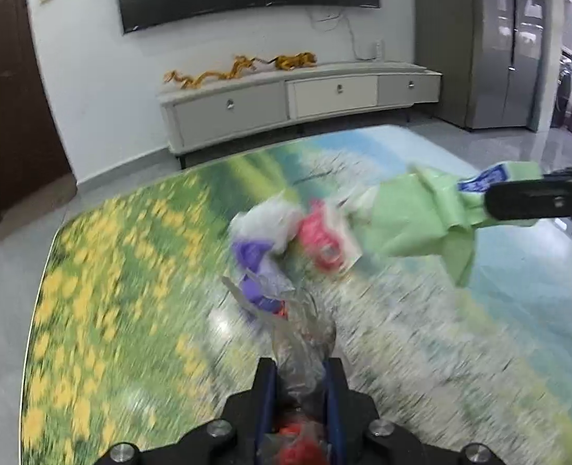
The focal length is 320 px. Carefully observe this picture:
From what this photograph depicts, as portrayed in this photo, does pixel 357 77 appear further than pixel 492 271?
Yes

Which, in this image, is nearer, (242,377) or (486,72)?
(242,377)

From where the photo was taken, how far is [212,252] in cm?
29.5

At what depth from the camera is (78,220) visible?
1.298ft

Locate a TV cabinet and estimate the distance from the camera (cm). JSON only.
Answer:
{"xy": [299, 99], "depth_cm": 166.6}

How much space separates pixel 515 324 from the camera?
0.192m

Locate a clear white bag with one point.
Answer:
(265, 219)

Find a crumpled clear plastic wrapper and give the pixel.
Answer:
(302,349)

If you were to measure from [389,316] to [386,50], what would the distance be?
236.0cm

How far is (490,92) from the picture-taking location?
1777 mm

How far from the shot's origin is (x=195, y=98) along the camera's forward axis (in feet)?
4.640

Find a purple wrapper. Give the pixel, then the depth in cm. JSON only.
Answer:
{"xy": [255, 265], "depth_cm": 22.8}

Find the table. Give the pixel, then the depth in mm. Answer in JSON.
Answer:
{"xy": [538, 349], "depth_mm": 170}

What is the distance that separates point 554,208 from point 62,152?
8.427 ft

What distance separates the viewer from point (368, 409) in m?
0.081

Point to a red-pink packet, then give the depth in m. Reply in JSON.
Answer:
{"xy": [323, 240], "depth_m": 0.255}

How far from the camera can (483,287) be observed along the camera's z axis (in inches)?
8.91

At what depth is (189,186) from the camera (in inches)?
16.31

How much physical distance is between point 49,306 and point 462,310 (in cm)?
38.7

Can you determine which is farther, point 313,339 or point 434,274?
point 434,274

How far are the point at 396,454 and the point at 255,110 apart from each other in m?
1.692

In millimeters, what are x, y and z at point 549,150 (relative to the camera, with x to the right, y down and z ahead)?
(2004, -747, 1805)

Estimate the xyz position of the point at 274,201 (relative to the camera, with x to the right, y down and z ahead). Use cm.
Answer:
(-1.0, -2.8, 29.1)
